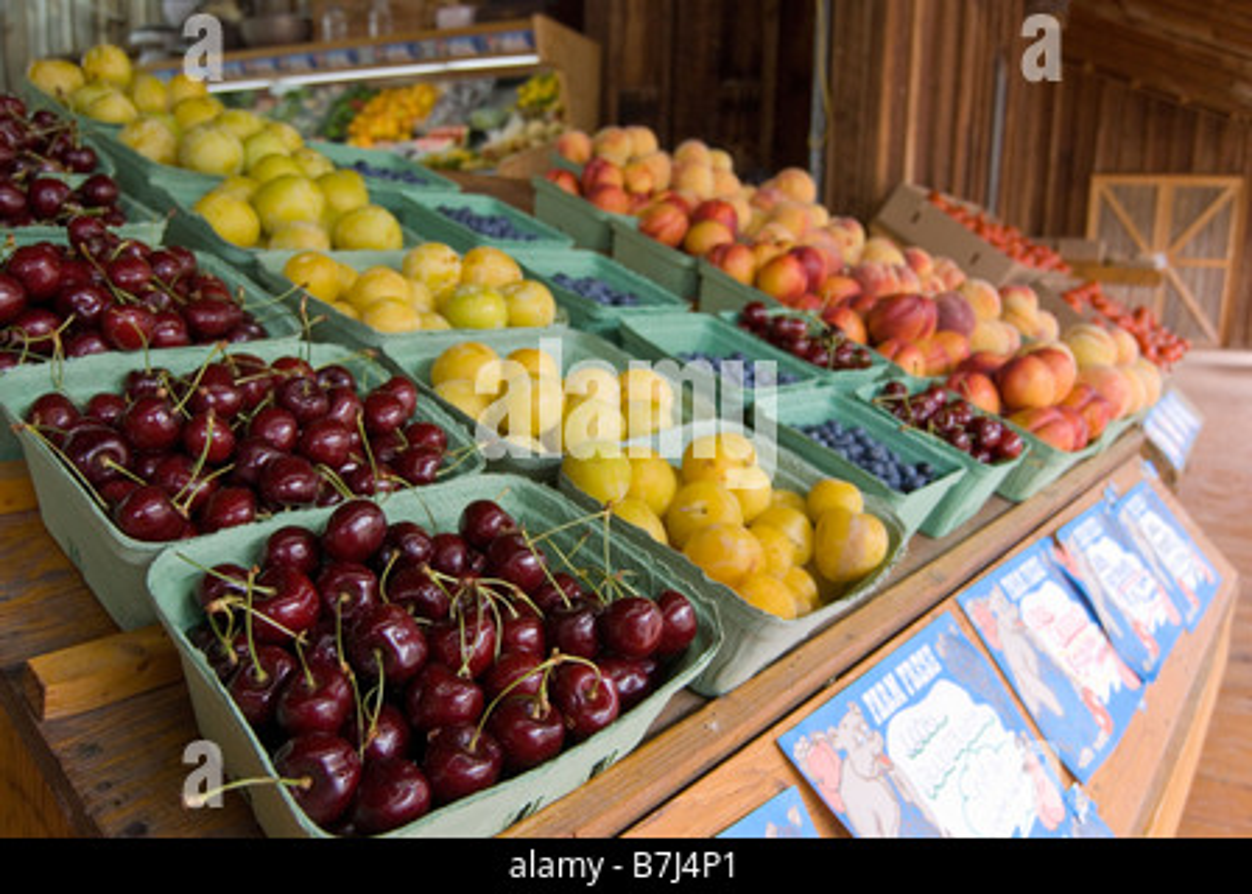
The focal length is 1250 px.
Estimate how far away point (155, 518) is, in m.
0.437
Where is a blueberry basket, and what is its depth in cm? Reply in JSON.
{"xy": [599, 289], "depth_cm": 87.5}
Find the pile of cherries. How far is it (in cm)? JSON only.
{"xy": [426, 657], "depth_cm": 40.6}
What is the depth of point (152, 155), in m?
0.831
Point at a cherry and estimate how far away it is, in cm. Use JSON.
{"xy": [319, 775], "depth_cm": 36.2}
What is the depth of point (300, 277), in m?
0.698
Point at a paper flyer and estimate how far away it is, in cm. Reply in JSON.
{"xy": [932, 750], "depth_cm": 58.1}
